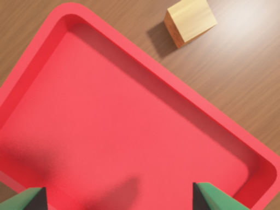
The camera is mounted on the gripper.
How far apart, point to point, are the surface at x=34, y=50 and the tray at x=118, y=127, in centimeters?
I get 7.4cm.
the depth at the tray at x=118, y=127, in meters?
Its depth is about 0.140m.
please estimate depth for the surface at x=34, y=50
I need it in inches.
Somewhere near 4.6in.
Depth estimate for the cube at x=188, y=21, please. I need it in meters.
0.113m, roughly.
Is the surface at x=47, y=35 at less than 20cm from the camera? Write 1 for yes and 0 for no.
1
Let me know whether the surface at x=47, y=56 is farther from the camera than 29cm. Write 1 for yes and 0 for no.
0
